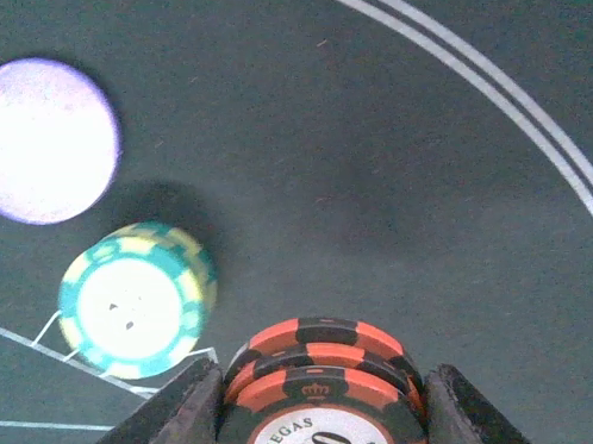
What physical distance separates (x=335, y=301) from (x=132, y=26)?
100 millimetres

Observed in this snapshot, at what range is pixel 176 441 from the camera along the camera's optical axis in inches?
2.85

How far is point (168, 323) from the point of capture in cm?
12.9

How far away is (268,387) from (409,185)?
0.257 ft

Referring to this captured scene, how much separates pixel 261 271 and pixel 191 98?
2.19 inches

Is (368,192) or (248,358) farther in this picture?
(368,192)

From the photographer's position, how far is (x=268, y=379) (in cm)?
8.3

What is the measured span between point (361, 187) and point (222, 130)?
44 millimetres

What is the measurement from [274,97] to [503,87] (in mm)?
66

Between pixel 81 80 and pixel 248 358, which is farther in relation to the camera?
pixel 81 80

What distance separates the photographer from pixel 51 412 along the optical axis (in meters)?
0.155

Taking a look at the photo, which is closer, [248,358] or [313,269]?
[248,358]

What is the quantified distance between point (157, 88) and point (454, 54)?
0.087m

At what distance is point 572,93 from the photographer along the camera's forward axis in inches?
5.12

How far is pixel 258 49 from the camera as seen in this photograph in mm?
135

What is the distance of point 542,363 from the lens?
141mm

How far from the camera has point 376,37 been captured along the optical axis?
0.132m

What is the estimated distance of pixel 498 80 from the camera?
0.131 metres

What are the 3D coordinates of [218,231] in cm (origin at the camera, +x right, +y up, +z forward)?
(-2.3, -0.3, 14.3)

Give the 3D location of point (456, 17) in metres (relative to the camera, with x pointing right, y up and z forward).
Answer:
(0.046, 0.058, 0.130)

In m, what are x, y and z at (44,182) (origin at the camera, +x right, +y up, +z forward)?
(-0.074, 0.012, 0.141)
